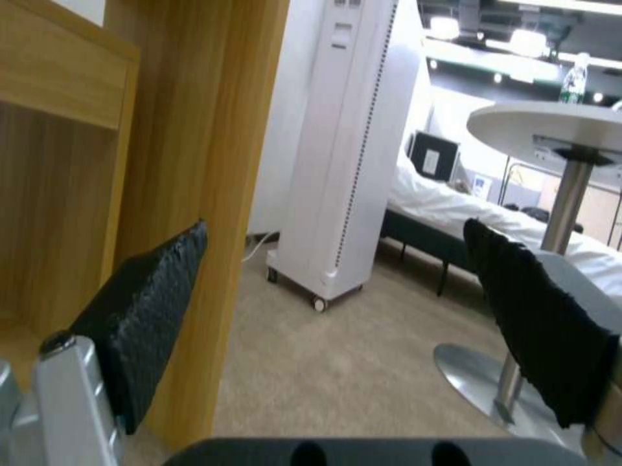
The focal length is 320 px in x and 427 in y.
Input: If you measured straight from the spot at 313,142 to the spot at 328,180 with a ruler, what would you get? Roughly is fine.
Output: 133 mm
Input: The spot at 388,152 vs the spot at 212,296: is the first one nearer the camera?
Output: Nope
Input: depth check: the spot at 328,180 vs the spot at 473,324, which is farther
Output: The spot at 473,324
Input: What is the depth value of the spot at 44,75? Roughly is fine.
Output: 342 mm
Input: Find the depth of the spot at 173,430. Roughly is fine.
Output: 565 mm
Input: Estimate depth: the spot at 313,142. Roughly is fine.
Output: 1229 mm
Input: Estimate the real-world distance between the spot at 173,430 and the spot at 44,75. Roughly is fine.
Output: 462 mm
